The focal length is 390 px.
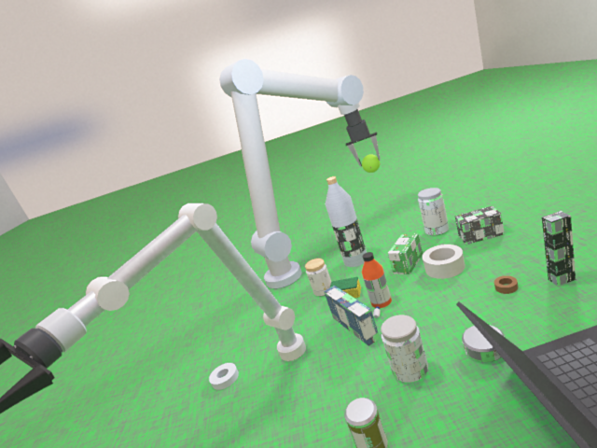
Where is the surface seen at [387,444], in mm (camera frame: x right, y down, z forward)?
(147, 362, 633)

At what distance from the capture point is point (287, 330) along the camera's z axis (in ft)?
3.214

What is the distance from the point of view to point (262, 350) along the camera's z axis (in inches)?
42.38

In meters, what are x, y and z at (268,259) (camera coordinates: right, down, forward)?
(-0.103, 0.124, 1.364)

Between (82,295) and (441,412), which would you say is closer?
(441,412)

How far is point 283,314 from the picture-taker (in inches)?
37.61

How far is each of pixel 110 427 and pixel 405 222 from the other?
114.8cm

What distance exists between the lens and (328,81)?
135.6 centimetres

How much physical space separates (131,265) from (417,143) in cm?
227.3

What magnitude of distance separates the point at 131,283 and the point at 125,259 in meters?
1.695

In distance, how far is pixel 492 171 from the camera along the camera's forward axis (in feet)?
5.640

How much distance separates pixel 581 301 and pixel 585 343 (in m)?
0.150

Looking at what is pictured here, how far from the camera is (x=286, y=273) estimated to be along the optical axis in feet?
4.529

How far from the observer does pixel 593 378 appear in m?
0.653

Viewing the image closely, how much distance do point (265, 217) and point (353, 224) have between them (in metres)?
0.293

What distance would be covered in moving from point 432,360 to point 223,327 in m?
0.677

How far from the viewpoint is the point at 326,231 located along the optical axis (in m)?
1.713

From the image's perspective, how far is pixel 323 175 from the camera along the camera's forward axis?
264.0 cm

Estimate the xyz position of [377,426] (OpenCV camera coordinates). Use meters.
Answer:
(0.125, 0.317, 0.608)
